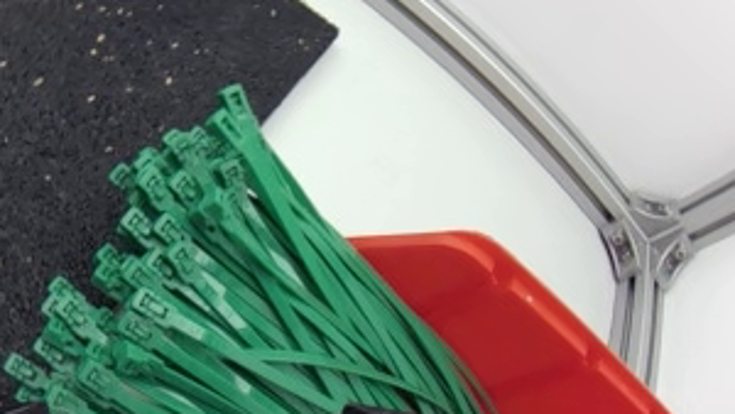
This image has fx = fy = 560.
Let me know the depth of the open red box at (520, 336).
~25 cm
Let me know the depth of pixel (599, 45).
~47 cm
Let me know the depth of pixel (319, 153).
~36 cm
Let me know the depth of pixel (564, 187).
~53 cm
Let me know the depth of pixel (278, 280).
~20 cm
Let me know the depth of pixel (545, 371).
~26 cm
